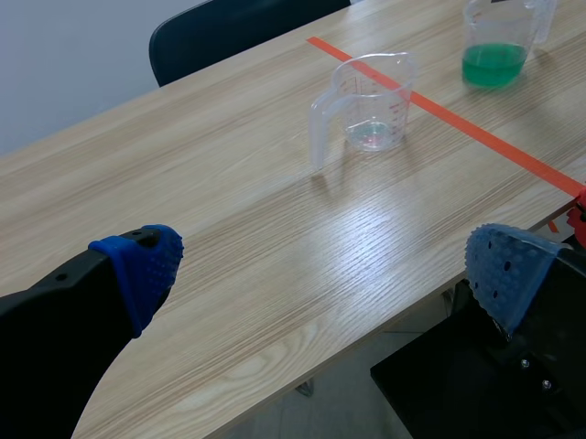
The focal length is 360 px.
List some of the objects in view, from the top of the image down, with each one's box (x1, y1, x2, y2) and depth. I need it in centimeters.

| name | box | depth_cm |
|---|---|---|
| black chair | [149, 0, 350, 86] | 69.2 |
| clear plastic measuring cup | [462, 0, 537, 87] | 43.3 |
| orange tape strip | [308, 37, 583, 198] | 36.0 |
| clear plastic measuring cup | [309, 52, 416, 169] | 44.5 |

